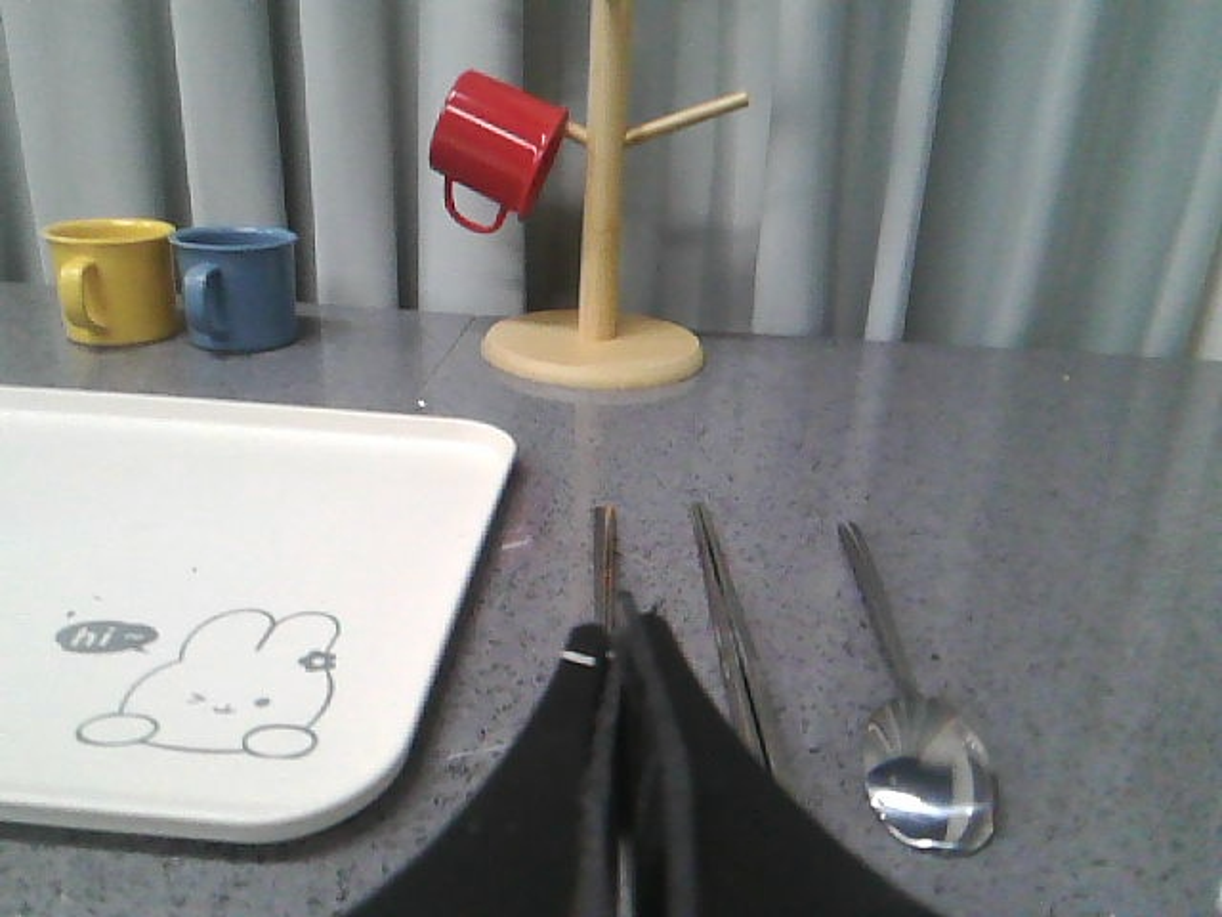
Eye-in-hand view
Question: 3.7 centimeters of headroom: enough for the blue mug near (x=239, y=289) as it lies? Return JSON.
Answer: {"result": false}

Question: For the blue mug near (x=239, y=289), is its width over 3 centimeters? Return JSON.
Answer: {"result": true}

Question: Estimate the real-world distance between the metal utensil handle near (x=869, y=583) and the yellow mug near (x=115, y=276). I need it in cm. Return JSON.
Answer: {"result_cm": 47.6}

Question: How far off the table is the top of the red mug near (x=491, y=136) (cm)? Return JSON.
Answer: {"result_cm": 16.4}

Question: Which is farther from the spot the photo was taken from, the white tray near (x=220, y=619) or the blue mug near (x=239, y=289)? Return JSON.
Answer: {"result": "blue mug"}

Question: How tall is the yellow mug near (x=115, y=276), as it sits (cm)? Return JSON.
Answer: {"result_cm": 6.7}

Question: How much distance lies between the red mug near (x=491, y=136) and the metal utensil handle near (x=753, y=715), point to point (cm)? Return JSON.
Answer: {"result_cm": 40.0}

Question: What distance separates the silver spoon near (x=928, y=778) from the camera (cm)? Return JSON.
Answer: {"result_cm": 26.8}

